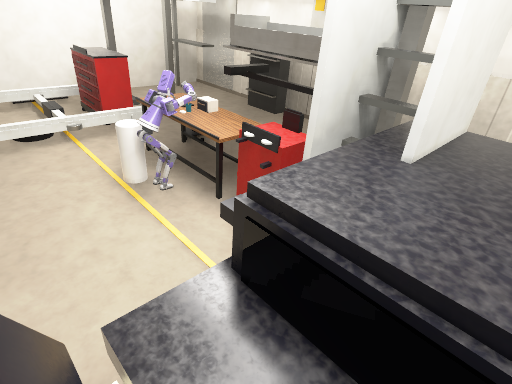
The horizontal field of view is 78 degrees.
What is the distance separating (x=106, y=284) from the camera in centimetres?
273.8

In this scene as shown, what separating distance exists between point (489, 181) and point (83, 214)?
3.754 meters

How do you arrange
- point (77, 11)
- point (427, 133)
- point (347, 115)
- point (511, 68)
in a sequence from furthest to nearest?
point (77, 11)
point (511, 68)
point (347, 115)
point (427, 133)

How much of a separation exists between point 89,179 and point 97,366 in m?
2.824

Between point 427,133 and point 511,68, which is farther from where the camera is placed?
point 511,68

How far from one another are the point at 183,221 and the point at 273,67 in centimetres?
504.1

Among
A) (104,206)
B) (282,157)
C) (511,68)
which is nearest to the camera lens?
(282,157)

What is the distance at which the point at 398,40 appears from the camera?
2448 millimetres

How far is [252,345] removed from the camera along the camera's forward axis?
129.6 centimetres

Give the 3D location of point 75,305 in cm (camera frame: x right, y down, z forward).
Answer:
(-145.4, 91.4, 252.9)

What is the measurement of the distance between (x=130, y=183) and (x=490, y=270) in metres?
4.106

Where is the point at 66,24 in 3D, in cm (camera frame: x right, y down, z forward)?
(-445.1, -393.5, 737.7)

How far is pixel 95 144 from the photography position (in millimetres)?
5329

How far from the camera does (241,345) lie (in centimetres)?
129.3

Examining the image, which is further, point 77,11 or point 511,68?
point 77,11

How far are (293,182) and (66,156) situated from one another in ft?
15.188

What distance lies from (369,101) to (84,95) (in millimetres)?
6197

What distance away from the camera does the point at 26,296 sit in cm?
257.0

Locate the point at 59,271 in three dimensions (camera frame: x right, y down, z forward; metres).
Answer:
(-1.769, 0.716, 2.828)

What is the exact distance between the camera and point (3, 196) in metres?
3.791

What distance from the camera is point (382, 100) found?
228.6cm

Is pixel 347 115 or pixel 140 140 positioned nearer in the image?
pixel 347 115

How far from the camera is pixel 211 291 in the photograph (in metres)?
1.527
